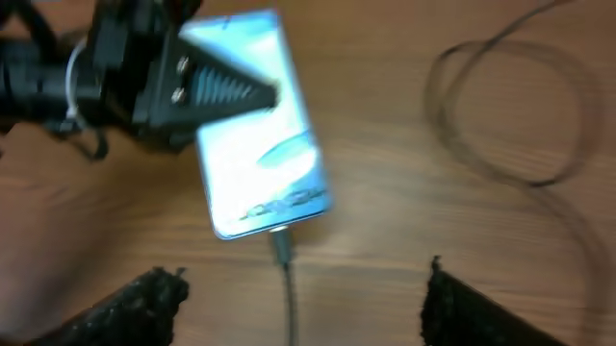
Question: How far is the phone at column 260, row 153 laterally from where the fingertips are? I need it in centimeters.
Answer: Left by 3.0 cm

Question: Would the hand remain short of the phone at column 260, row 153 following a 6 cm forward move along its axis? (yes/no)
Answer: Yes

